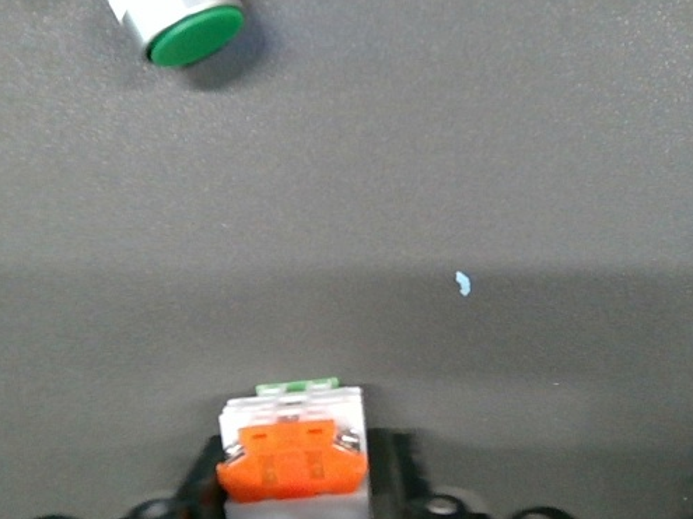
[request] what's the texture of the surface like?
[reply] finely speckled and grainy
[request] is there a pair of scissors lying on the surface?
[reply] no, there aren't any scissors in view.
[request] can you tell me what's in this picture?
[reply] a grey speckled surface with part of a pale cylindrical object with a green end at the top left, a tiny light blue bit on the right, and an orange and white piece with black gripper parts at the bottom.
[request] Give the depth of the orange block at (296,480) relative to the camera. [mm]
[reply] about 131mm
